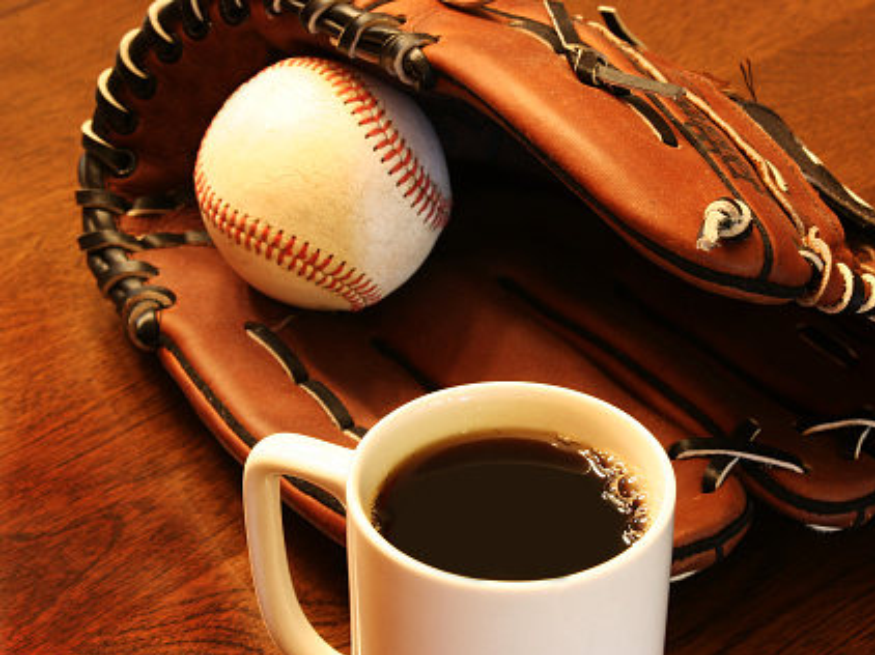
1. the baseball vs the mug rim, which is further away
the baseball
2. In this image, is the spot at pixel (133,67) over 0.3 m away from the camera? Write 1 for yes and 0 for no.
1
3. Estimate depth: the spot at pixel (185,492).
0.559 m
